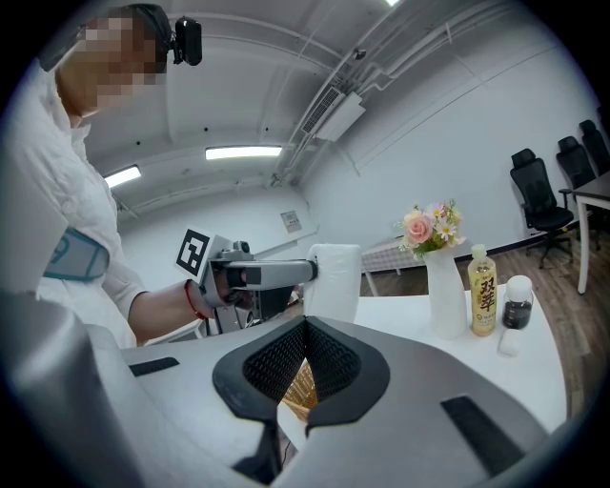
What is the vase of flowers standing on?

The vase of flowers is standing on a white table.

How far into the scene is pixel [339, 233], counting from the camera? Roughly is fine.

Relative to the camera, pixel [339, 233] sits at a depth of 3.3 m.

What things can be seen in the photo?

A person, grippers, a white roll, flowers in a vase, a yellow bottle, a dark jar with a white lid, a table, office chairs and ceiling lights.

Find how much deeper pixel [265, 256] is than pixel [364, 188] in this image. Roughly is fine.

Compared with pixel [364, 188], pixel [265, 256] is farther from the lens by 0.6 m.

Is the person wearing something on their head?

Yes, the person is wearing a cap with a dark device attached at the front.

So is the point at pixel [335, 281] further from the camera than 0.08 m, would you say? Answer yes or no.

Yes.

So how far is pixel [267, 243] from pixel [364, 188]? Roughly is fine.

The estimated distance from pixel [364, 188] to pixel [267, 243] is 2.3 m.

